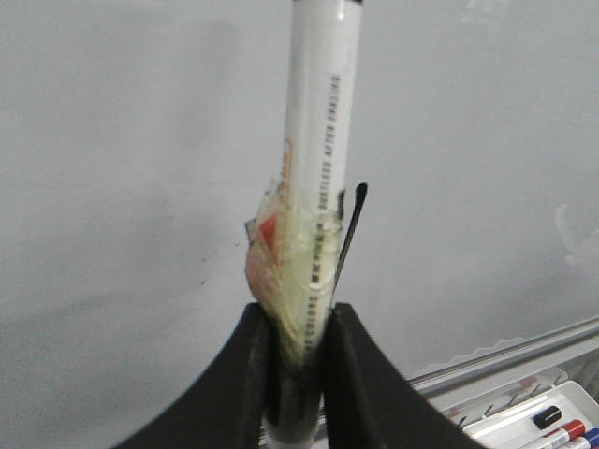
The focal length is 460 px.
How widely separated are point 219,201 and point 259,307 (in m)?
0.067

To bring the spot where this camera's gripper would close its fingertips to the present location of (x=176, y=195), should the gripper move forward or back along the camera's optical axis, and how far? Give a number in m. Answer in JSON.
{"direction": "forward", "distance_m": 0.040}

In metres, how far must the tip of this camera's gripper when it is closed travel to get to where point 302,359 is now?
0.010

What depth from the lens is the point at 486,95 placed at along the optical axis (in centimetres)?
20.4

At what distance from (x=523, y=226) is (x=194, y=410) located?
0.265 m

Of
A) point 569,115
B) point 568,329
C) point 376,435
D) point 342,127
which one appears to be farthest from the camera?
point 568,329

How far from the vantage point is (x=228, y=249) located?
0.180 meters

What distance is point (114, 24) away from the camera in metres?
0.121

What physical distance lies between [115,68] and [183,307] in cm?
9.7

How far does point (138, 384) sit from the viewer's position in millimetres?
197

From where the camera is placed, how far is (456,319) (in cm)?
31.0

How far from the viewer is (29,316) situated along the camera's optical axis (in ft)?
0.508

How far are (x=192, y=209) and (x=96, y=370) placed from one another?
0.255 ft

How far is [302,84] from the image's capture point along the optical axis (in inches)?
3.96

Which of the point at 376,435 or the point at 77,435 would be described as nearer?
the point at 376,435

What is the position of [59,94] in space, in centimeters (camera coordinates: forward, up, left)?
(12.3, 3.0, 6.4)

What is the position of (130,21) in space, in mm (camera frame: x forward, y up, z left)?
(122, 49, 45)

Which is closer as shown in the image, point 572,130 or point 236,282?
point 236,282

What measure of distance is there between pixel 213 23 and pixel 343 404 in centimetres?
10.6

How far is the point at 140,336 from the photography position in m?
0.183

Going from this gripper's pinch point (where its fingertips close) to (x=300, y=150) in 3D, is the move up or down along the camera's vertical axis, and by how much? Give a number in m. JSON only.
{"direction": "up", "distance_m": 0.045}

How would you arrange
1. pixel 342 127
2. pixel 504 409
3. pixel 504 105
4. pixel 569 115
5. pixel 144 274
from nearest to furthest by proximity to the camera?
pixel 342 127, pixel 144 274, pixel 504 105, pixel 569 115, pixel 504 409

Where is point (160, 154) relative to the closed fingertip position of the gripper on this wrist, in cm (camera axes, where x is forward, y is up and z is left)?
(3.0, 4.9, 4.4)

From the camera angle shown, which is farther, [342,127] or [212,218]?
[212,218]

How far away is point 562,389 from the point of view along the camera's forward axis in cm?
55.8

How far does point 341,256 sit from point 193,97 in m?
0.106

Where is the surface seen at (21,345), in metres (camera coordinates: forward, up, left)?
(0.159, -0.048, 0.095)
